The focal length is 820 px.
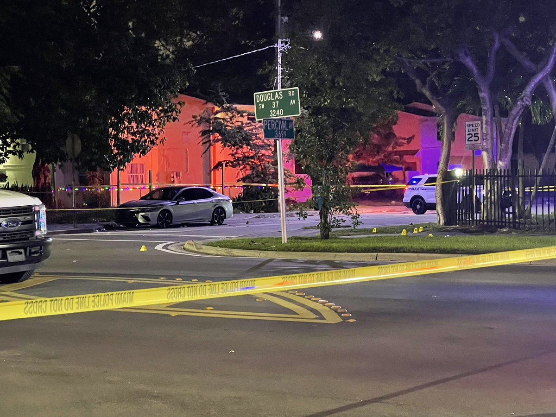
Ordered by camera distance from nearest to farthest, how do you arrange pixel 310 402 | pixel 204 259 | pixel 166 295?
pixel 310 402, pixel 166 295, pixel 204 259

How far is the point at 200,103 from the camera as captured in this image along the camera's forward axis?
1426 inches

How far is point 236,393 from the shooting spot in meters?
6.24

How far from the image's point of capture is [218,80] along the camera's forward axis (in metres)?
44.5

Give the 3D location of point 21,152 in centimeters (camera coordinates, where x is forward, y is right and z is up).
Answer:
(1892, -596, 130)

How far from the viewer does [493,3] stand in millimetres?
20516

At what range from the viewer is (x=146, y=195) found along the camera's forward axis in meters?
27.4

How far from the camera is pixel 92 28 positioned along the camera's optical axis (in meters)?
18.6

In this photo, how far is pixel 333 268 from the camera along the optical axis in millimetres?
14078

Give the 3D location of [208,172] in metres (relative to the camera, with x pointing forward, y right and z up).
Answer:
(36.59, -3.13, 1.63)

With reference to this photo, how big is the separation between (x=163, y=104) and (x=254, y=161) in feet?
56.6

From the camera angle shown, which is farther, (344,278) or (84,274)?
(84,274)

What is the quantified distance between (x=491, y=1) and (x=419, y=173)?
29.9 meters

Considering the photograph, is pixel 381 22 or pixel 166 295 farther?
pixel 381 22

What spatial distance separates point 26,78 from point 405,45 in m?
9.24

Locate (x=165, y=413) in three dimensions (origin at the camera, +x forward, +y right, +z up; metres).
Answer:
(5.75, -0.79, -1.44)

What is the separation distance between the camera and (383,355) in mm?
7422

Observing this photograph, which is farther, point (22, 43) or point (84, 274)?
point (22, 43)

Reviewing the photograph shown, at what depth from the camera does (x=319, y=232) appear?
2211 cm

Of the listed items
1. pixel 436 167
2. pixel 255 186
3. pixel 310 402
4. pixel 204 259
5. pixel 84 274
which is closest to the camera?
pixel 310 402

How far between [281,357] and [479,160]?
149 feet

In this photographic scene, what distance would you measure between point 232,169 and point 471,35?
60.1 feet

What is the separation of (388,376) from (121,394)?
7.06 ft
